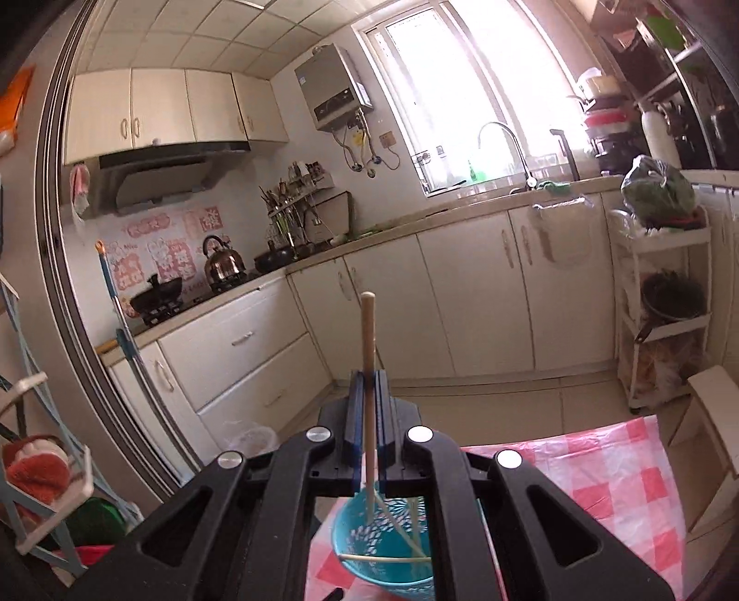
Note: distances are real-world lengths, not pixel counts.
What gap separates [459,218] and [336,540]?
3.332 ft

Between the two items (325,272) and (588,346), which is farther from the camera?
(325,272)

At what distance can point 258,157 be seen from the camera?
71.99 inches

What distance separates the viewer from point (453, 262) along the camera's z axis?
1.048m

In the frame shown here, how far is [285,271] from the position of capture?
145.6cm

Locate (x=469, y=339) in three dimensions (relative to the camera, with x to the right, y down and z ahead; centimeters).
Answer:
(41.7, 12.6, 114.1)

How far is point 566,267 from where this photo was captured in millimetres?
831

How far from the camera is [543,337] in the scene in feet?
3.188

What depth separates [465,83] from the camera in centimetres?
116.4

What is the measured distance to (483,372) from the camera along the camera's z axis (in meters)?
1.170

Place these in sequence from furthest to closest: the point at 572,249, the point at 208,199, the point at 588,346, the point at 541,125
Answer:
the point at 208,199
the point at 541,125
the point at 588,346
the point at 572,249

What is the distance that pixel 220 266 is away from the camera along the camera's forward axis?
1376 mm

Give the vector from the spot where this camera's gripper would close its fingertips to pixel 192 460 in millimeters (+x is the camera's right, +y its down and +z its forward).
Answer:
(-491, 379, 461)

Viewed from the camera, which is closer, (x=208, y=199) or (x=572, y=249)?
(x=572, y=249)

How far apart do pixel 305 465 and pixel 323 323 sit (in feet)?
4.726

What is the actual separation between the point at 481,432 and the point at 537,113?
1598mm

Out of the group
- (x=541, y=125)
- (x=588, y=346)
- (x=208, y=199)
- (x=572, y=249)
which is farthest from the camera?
(x=208, y=199)

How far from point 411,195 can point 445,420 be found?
121.0cm

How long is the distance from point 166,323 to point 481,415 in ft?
4.263

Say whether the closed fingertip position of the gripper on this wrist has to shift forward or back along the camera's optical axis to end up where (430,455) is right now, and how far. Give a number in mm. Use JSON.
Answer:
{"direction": "back", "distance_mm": 59}

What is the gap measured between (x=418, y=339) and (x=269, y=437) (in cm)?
75.7

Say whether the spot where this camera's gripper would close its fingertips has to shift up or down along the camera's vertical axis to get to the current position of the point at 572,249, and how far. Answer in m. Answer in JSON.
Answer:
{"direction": "up", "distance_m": 0.227}

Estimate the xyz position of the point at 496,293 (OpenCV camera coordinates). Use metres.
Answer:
(0.481, -0.062, 1.007)

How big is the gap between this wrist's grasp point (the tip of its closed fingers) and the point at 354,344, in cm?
133.5

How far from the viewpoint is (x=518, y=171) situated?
1.225 metres

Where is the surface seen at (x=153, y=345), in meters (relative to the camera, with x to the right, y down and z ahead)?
(-0.808, 0.134, 0.829)

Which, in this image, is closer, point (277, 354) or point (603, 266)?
point (603, 266)
